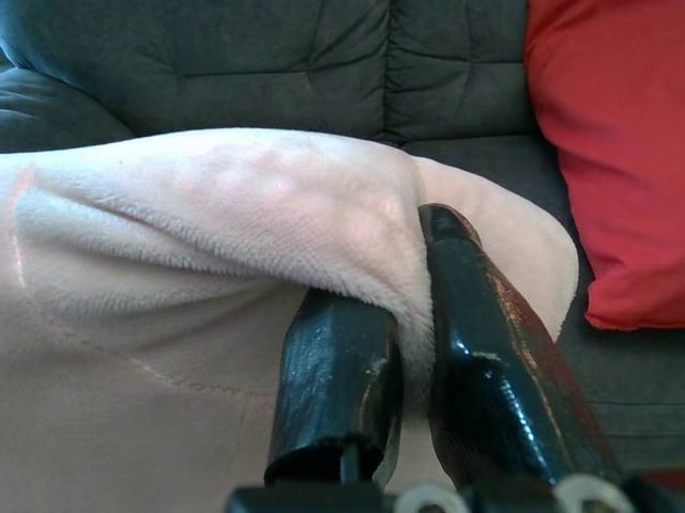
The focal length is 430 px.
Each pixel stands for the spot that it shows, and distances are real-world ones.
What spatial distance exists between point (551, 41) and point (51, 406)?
838 mm

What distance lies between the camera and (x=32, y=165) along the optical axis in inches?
3.24

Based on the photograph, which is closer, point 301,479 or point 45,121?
point 301,479

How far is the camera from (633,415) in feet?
1.57

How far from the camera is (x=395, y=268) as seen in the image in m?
0.06

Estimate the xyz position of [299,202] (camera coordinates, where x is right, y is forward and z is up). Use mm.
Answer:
(-7, 66, 7)

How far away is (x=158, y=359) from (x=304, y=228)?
0.147ft

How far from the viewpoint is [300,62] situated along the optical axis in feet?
2.49

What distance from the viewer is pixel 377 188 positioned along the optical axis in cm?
7.5

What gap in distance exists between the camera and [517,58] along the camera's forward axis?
30.11 inches

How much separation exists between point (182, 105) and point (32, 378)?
76.6cm

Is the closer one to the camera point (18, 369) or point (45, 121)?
point (18, 369)

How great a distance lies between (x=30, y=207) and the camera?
0.08 meters

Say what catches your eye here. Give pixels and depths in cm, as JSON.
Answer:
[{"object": "fabric", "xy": [267, 213], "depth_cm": 6.6}]

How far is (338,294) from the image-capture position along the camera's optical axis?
61mm

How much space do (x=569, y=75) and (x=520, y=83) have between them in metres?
0.12

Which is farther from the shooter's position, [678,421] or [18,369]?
[678,421]

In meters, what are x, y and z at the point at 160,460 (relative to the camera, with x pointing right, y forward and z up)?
(-0.041, 0.096, -0.049)
